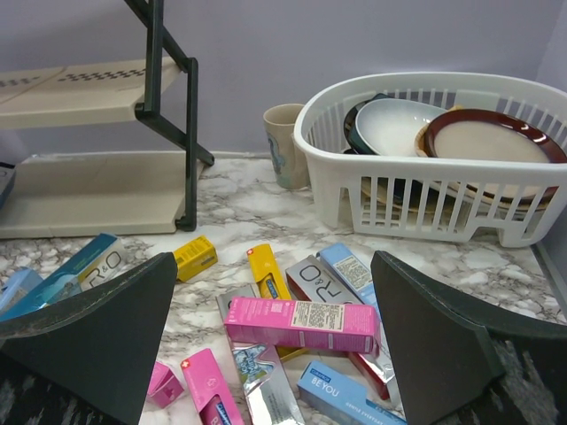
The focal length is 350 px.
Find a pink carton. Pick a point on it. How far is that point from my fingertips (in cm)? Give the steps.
Where the fingertips would meet: pixel (271, 260), depth ≈ 14.9 cm
Pink carton: pixel (259, 320), depth ≈ 37.4 cm
Forward = object depth - fingertip depth = 37.4 - 14.9 = 22.5 cm
Right of the fingertips ≈ -2.3 cm
Down from the fingertips ≈ 9.5 cm
Total distance = sqrt(forward^2 + right^2 + down^2) = sqrt(22.5^2 + (-2.3)^2 + 9.5^2) = 24.5 cm
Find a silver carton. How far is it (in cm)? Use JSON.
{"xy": [270, 398], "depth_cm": 34.4}
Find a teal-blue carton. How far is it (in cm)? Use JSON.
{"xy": [330, 391], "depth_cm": 34.4}
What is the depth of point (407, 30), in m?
0.620
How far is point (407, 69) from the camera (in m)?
0.662
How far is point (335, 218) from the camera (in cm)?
55.5
